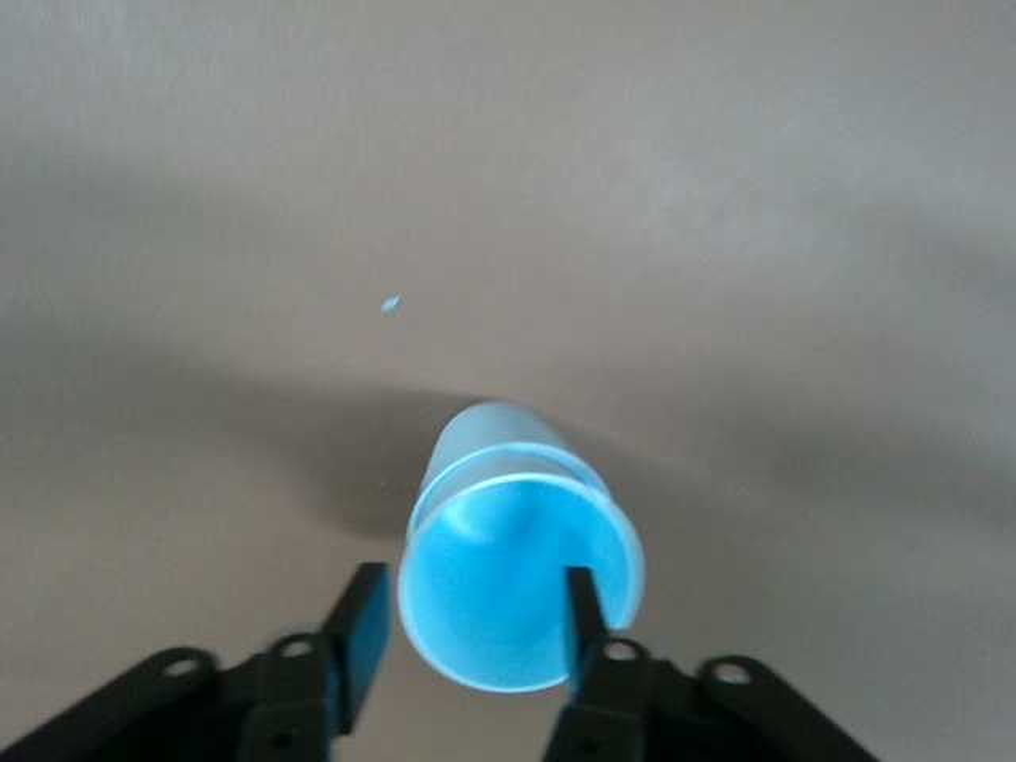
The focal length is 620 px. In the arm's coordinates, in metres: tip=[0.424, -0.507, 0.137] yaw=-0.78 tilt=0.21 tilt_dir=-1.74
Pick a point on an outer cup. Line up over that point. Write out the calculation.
Outer cup: at (484, 432)
Where the gripper would land: (455, 442)
Offset right in the image ≈ 0.011 m
Offset up in the image ≈ 0.022 m
Image right, in the arm's axes = (cos(yaw), sin(yaw)) = (cos(-0.78), sin(-0.78)) = (0.711, -0.703)
Image up, in the arm's axes = (-sin(yaw), cos(yaw)) = (0.703, 0.711)
Move = offset right × image right + offset up × image up = 0.011 × (0.711, -0.703) + 0.022 × (0.703, 0.711) = (0.023, 0.008) m
Goal = tip + move = (0.424, -0.507) + (0.023, 0.008) = (0.447, -0.499) m
Length of the move = √(0.023² + 0.008²) = 0.024 m
Lined up before moving (within 0.02 m)? 0.024 ≥ 0.02, so no
